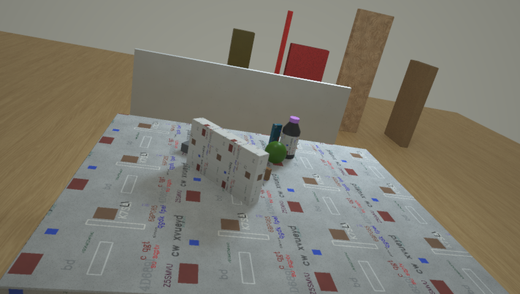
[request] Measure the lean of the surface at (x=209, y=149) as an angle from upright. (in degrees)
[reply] 0 deg
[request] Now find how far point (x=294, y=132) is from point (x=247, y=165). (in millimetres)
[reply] 329 millimetres
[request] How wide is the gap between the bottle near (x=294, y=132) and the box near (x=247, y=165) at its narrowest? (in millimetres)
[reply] 268 millimetres
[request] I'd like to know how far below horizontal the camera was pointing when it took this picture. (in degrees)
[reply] 22 deg
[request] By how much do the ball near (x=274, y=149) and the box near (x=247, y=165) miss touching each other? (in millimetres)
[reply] 180 millimetres
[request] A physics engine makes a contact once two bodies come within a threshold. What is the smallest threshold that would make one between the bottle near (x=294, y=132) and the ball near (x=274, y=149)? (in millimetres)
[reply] 23 millimetres
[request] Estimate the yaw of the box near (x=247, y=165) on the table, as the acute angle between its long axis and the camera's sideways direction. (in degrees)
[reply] 42 deg
